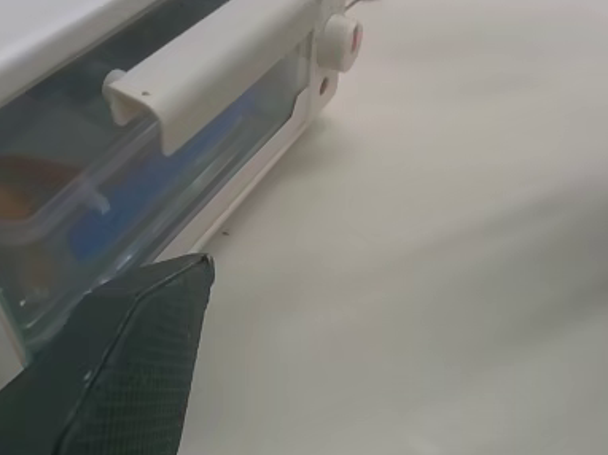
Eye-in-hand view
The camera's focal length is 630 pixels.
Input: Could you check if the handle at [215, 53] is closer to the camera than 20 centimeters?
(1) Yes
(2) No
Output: (2)
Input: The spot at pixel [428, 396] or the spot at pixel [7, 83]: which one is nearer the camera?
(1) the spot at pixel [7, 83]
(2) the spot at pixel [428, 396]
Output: (1)
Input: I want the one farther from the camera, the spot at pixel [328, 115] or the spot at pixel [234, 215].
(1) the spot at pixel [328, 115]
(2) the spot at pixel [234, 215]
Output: (1)
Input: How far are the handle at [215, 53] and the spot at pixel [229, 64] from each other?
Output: 0.7 centimeters
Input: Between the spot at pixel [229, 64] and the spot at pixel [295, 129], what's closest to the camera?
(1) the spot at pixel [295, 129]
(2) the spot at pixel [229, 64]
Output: (2)
